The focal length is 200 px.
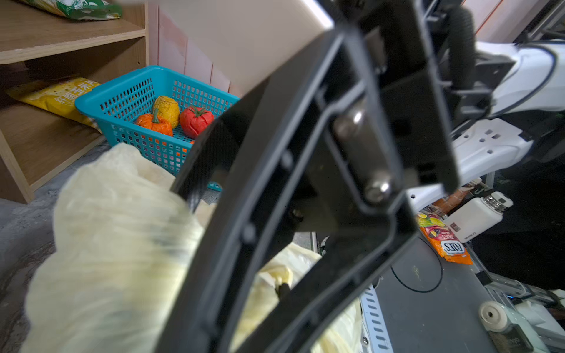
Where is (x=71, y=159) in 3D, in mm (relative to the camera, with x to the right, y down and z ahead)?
(-332, -35, 320)

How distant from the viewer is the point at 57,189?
296 millimetres

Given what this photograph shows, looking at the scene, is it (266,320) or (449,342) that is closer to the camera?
(266,320)

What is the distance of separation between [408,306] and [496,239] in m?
0.527

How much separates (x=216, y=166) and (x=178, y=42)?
0.551m

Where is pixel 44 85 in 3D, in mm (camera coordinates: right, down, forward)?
(-434, -171, 370)

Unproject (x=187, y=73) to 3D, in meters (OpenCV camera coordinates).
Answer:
(-0.235, -0.268, 0.523)

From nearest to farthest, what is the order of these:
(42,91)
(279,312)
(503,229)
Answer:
(279,312)
(42,91)
(503,229)

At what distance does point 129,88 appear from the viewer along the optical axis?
37.9cm

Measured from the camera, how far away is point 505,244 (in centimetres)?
62.7

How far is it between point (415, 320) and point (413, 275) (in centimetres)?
10.5

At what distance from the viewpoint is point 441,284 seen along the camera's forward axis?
0.466m

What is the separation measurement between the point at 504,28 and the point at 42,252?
0.903 m

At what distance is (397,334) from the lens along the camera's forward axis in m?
0.340

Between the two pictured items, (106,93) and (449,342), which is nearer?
(106,93)

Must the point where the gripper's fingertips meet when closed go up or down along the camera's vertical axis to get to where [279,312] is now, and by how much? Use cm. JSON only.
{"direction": "up", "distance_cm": 1.9}

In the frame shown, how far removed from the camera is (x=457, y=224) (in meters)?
0.617

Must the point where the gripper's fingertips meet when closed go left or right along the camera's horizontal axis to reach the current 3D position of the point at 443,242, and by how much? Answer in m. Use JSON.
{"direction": "right", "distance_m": 0.470}

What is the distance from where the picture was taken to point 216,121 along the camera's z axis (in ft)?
0.284

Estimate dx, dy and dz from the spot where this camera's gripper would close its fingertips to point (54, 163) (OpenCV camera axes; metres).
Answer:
(-0.337, -0.077, 0.206)

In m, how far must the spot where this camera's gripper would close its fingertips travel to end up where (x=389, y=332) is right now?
0.365

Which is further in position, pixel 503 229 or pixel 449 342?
pixel 503 229

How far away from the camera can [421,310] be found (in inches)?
15.49

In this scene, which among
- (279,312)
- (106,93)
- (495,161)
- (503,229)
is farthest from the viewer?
(503,229)

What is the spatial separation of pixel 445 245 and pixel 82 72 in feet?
3.246

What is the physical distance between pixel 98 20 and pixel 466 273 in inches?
38.08

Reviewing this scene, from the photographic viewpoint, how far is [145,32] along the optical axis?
40.5cm
